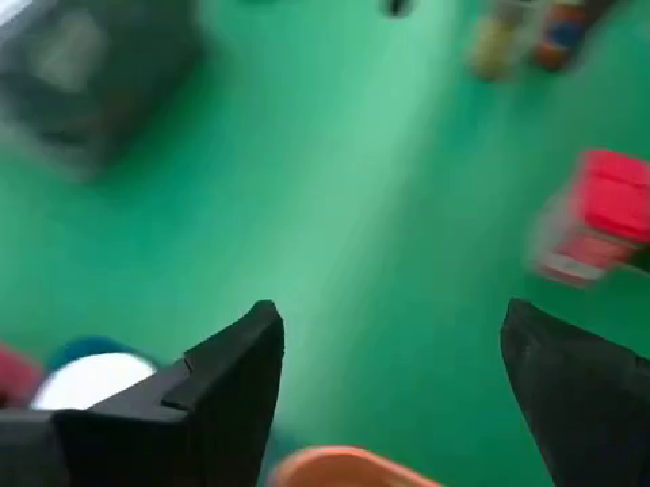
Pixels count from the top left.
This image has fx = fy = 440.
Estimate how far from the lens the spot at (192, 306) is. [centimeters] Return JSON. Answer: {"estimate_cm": 32.1}
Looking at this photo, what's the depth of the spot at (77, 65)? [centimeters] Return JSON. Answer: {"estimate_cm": 31.3}
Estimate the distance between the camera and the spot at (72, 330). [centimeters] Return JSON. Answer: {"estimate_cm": 31.2}
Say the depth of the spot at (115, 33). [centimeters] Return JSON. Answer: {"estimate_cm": 33.4}
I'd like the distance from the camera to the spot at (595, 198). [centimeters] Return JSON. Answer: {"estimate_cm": 26.8}
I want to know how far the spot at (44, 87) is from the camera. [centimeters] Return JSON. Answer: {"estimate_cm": 29.6}
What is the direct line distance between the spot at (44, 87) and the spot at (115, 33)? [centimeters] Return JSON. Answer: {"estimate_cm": 7.2}
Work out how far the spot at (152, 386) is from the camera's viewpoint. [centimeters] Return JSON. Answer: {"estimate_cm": 6.6}
